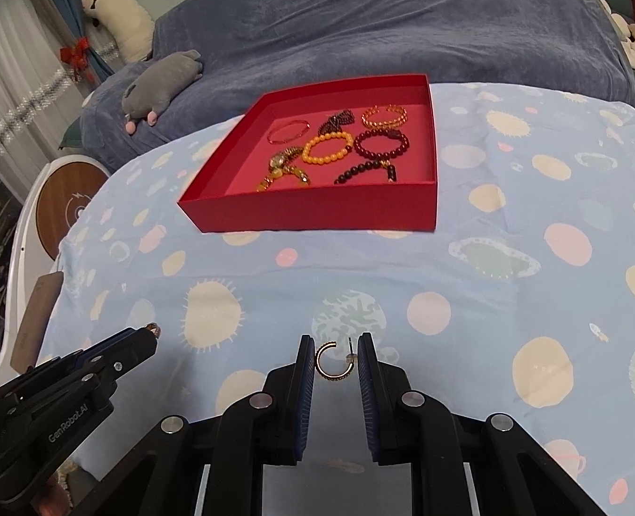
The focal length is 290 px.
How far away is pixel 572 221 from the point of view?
0.183m

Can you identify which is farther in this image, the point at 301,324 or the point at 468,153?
the point at 468,153

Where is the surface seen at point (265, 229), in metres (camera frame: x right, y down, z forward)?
(-0.049, -0.027, 0.275)

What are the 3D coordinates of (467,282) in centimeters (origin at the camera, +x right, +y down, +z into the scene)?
(10.4, 1.6, 18.4)

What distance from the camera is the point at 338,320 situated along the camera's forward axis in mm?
199

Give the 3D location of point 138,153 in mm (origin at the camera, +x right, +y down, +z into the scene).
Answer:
(-735, -431, 983)

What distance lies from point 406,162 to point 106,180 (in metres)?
1.315

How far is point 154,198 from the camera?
407 mm

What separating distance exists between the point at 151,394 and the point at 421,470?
242mm

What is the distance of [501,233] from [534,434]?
0.152 m

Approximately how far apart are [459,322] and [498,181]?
15.2 cm

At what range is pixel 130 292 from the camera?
288 mm

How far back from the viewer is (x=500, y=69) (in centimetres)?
60.5

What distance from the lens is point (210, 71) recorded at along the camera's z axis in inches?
43.97

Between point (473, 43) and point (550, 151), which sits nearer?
point (550, 151)

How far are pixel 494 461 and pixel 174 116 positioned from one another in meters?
1.201

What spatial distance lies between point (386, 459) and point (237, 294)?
0.624ft

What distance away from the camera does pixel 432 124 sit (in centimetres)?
22.7

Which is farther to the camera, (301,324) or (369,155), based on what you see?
(369,155)

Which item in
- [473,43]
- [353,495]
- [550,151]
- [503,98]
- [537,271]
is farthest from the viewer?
[473,43]

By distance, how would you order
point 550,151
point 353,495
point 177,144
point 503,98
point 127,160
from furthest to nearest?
point 127,160
point 177,144
point 503,98
point 550,151
point 353,495

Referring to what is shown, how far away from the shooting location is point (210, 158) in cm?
30.8

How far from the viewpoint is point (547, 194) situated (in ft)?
0.677
